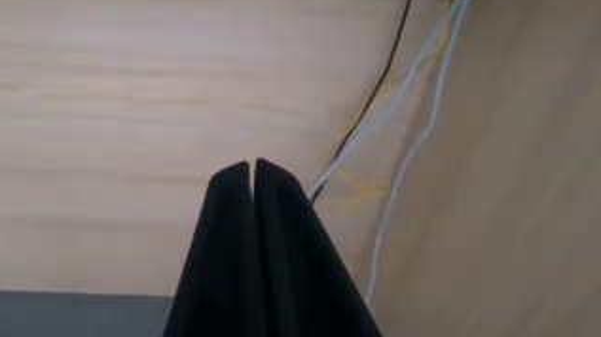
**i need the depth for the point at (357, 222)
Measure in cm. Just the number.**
107.1

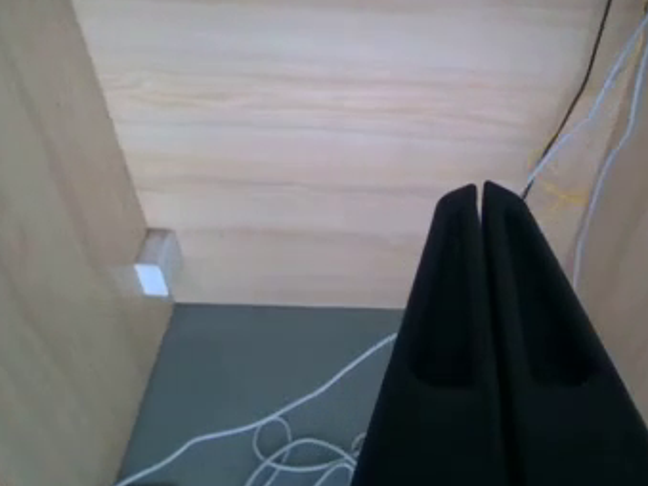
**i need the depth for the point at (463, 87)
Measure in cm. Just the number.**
86.0

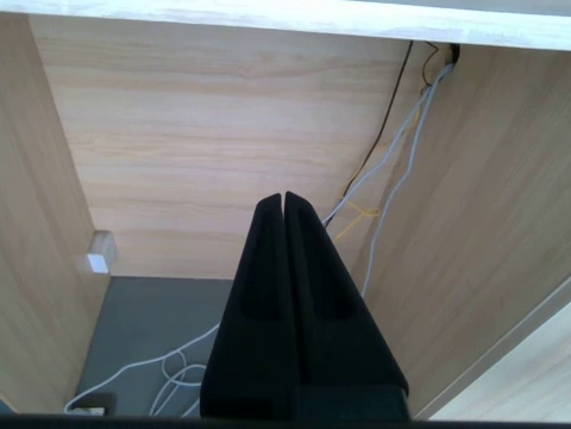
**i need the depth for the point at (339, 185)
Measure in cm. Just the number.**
95.0

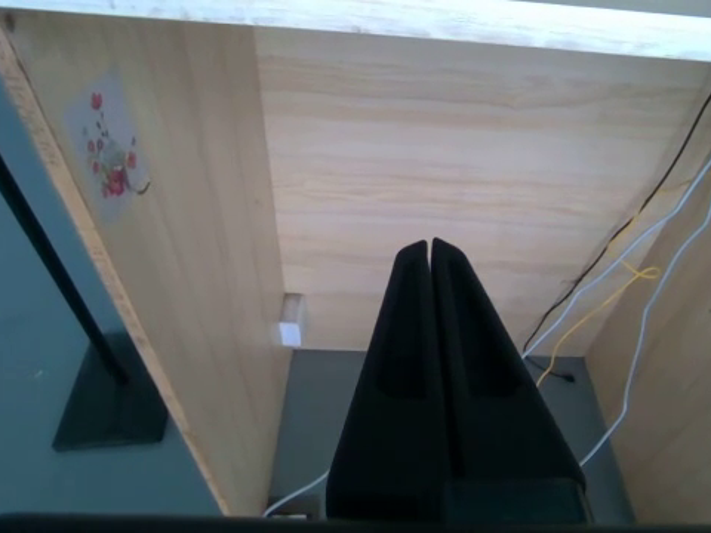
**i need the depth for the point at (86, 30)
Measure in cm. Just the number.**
31.5

